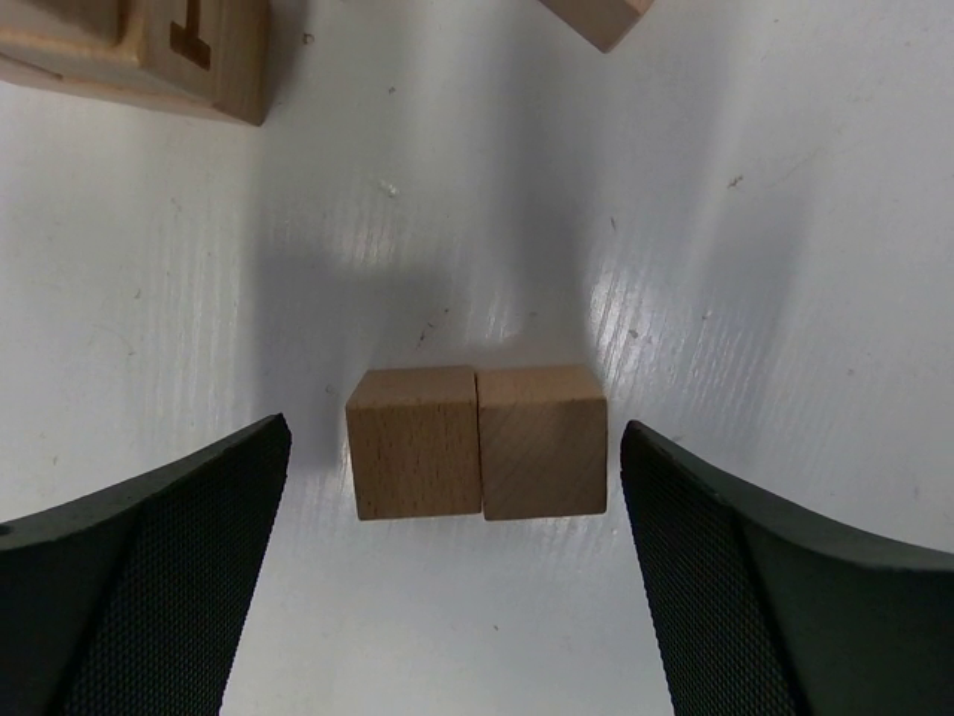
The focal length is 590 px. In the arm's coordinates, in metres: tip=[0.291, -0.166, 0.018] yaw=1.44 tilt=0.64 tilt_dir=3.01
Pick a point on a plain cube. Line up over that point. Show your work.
Plain cube: pixel (541, 421)
Spot straight below the gripper: (451, 431)
Error right in the picture ≈ 0.021 m
Error up in the picture ≈ 0.008 m
Picture right, in the arm's axes = (cos(yaw), sin(yaw)) = (cos(1.44), sin(1.44)) = (0.130, 0.991)
Picture up, in the arm's axes = (-sin(yaw), cos(yaw)) = (-0.991, 0.130)
Move = error right * picture right + error up * picture up = 0.021 * (0.130, 0.991) + 0.008 * (-0.991, 0.130) = (-0.005, 0.022) m
New position = tip + move = (0.291, -0.166) + (-0.005, 0.022) = (0.286, -0.144) m
Length of the move = sqrt((-0.005)^2 + 0.022^2) = 0.023 m
Lined up to begin with (within 0.02 m)? 0.023 >= 0.02, so no
